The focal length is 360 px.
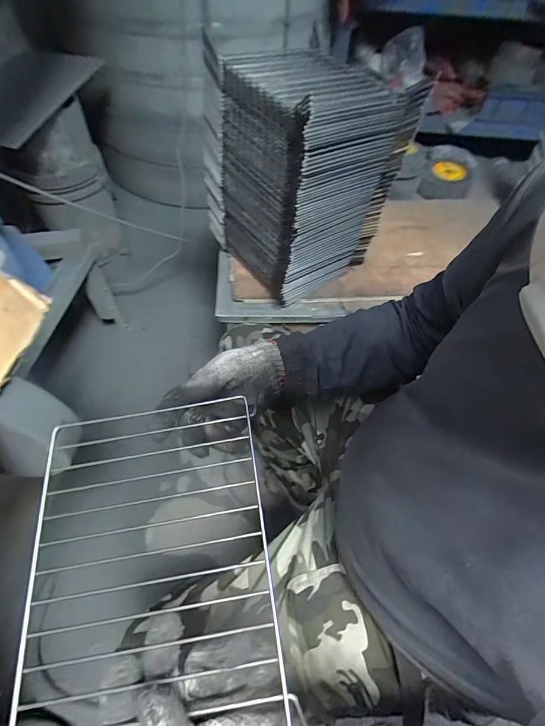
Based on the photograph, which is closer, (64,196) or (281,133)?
(281,133)

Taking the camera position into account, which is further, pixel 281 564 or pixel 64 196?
pixel 64 196

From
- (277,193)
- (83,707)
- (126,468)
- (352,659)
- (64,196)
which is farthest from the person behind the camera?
(64,196)

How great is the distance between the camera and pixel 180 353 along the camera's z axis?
4.655 feet

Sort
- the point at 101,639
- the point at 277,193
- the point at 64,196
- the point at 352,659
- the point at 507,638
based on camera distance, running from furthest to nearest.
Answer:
the point at 64,196 > the point at 101,639 > the point at 277,193 > the point at 352,659 > the point at 507,638

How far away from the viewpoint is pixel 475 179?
3.386 ft

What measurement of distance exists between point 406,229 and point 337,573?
2.803 feet

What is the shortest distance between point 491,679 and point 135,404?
128.4 cm

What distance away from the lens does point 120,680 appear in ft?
0.813

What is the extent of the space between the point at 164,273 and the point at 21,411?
1.032 metres

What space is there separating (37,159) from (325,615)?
140.5 cm

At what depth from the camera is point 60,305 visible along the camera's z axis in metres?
0.934

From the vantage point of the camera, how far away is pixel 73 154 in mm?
1152

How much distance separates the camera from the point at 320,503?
20.91 inches

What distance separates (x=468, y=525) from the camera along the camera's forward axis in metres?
0.253

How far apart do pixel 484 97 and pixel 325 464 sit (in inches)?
95.78

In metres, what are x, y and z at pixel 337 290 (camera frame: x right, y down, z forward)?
(0.142, -0.159, 0.780)

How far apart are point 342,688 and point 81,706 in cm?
61.9

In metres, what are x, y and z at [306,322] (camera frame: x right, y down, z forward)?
(0.073, -0.087, 0.761)

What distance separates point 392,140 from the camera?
0.573 meters

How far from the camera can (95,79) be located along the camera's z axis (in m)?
1.095

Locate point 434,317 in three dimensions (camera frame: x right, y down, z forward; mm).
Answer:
(191, -54, 419)

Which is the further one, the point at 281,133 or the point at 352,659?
the point at 281,133
